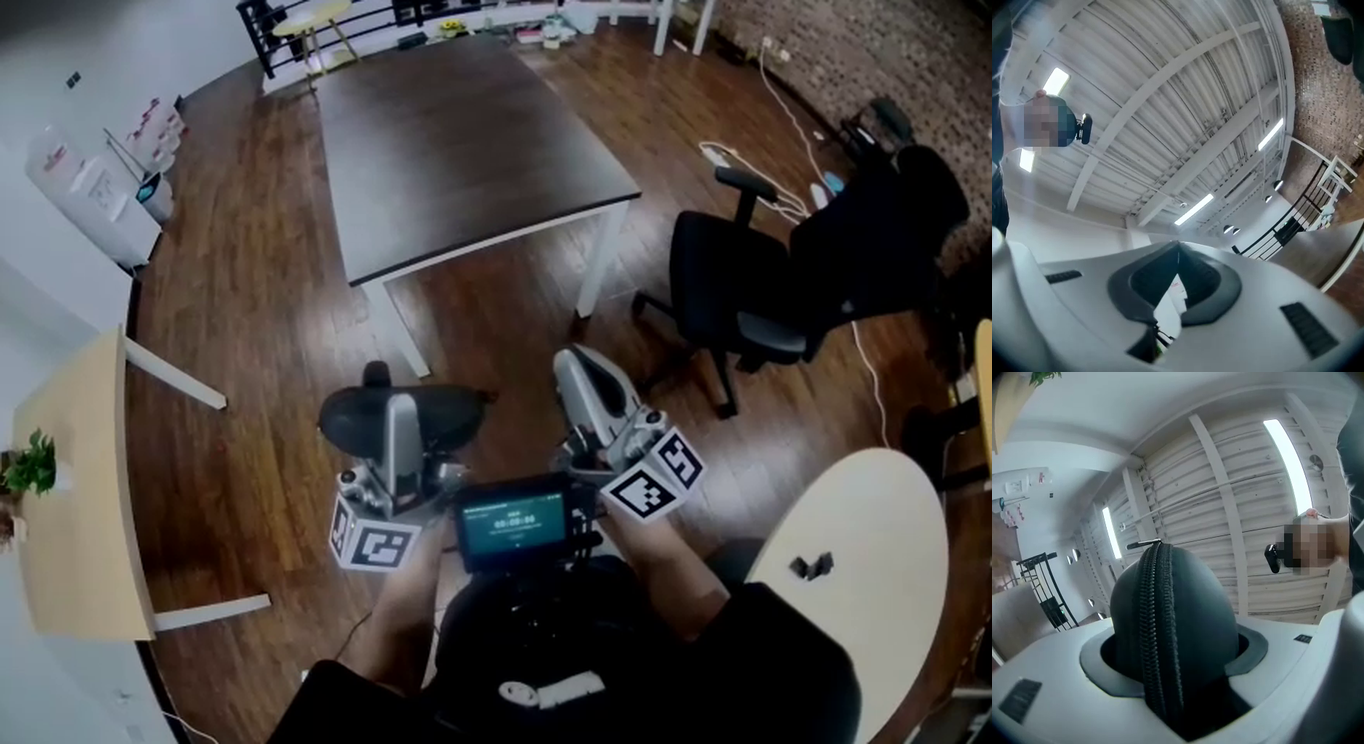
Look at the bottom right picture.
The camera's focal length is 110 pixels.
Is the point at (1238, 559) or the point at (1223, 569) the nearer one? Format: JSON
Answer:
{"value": "point at (1238, 559)"}
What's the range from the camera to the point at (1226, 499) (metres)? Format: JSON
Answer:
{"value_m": 1.22}
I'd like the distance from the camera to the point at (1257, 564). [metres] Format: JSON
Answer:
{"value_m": 1.53}
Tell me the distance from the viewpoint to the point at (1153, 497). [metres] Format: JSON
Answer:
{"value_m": 2.02}
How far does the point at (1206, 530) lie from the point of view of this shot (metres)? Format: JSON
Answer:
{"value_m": 1.76}
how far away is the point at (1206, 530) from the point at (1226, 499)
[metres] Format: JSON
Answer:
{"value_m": 0.63}
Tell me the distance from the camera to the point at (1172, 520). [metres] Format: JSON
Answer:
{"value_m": 1.99}
